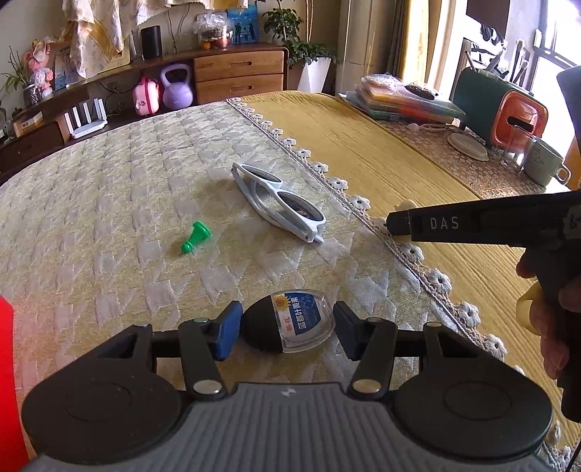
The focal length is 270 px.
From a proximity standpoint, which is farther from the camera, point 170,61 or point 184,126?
point 170,61

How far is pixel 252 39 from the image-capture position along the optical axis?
137.5 cm

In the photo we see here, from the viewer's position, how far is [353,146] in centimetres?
33.7

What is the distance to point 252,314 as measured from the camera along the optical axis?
0.147 metres

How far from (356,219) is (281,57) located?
57.30 inches

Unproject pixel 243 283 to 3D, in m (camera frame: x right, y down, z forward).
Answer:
(-0.031, 0.029, 0.185)

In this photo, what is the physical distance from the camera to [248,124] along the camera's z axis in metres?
0.373

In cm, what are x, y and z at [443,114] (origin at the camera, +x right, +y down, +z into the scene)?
(29.8, -24.4, 41.6)

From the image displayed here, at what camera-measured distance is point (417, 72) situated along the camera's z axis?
4.047ft

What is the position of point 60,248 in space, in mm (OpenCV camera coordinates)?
(-222, 6, 197)

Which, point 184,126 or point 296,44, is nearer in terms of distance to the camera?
point 184,126

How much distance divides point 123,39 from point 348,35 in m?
1.342

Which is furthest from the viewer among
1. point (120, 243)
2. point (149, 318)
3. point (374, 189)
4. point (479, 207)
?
point (374, 189)

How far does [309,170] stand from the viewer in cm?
28.7

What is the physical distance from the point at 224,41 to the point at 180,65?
295mm

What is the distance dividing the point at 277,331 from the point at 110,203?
0.744 ft

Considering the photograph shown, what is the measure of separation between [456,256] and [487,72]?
0.419 meters

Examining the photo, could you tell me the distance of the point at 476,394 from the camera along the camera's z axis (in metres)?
0.045

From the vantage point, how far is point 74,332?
0.145 meters

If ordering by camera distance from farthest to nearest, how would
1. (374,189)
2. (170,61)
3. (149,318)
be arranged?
(170,61) → (374,189) → (149,318)

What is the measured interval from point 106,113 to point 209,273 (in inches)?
69.84

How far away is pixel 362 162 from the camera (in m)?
0.309

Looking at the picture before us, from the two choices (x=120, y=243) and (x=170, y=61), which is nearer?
(x=120, y=243)
